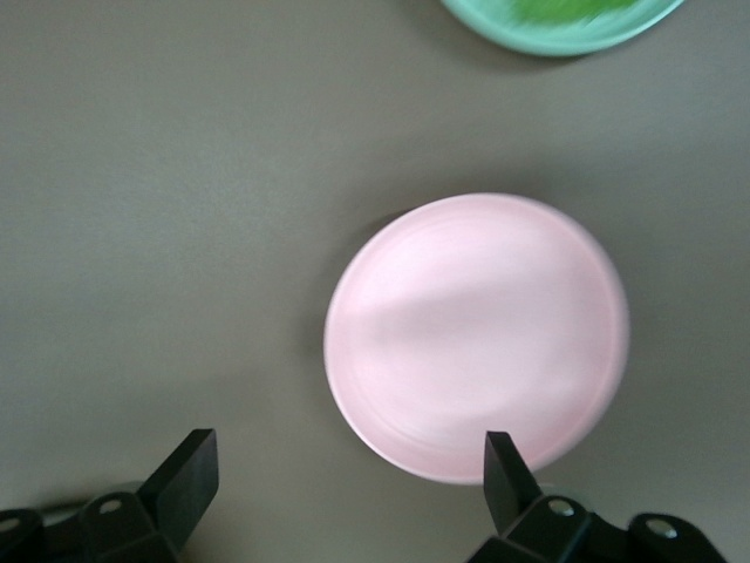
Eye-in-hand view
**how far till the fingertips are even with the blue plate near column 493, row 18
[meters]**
0.128 m

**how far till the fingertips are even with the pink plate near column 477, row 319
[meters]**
0.158 m

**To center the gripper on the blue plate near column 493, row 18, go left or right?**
right

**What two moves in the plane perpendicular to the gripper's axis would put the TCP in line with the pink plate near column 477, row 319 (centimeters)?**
7.9 cm to the right, 2.5 cm up

